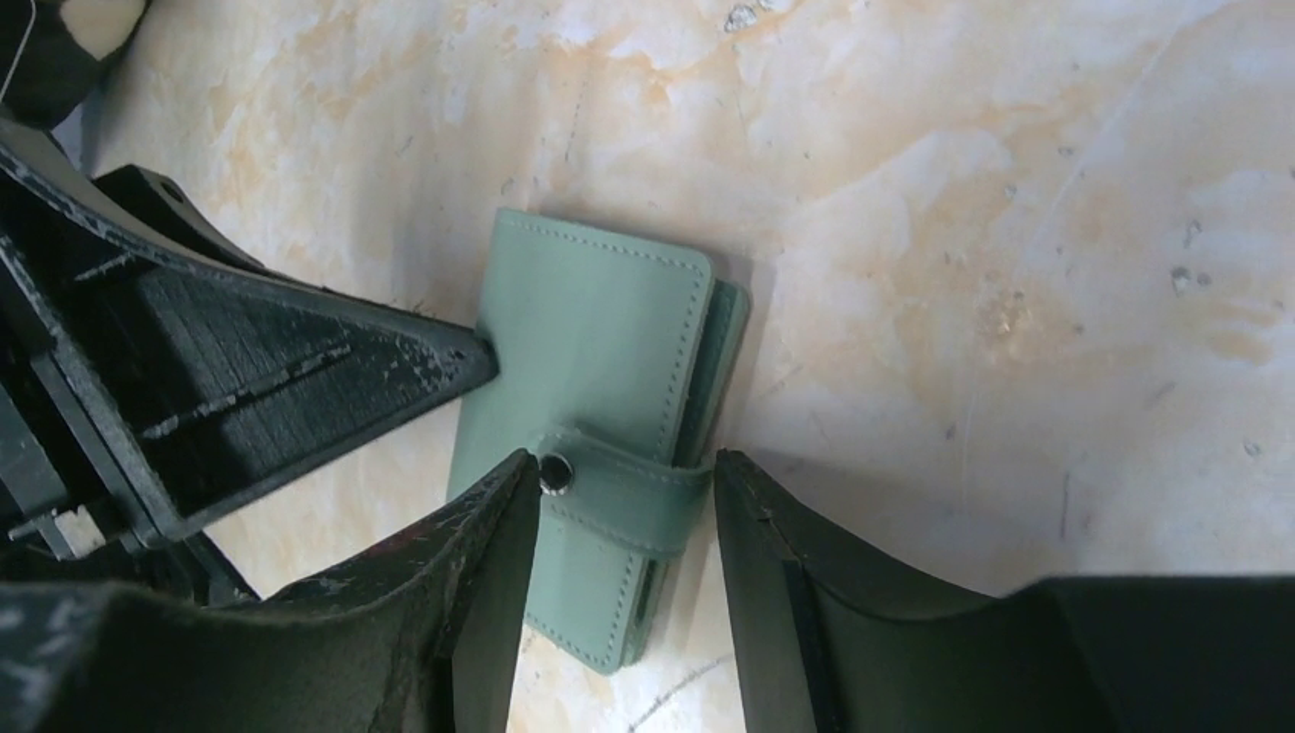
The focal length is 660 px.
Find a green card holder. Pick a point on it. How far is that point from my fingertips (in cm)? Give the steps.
Where the fingertips would meet: pixel (630, 462), depth ≈ 14.9 cm
Green card holder: pixel (608, 321), depth ≈ 15.6 cm
Forward = object depth - fingertip depth = 15.6 - 14.9 = 0.7 cm
Right of the fingertips ≈ -0.5 cm
Down from the fingertips ≈ -3.2 cm
Total distance = √(forward² + right² + down²) = √(0.7² + (-0.5)² + (-3.2)²) = 3.3 cm
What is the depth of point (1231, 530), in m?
0.10
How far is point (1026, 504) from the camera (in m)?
0.12
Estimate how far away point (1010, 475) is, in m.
0.12
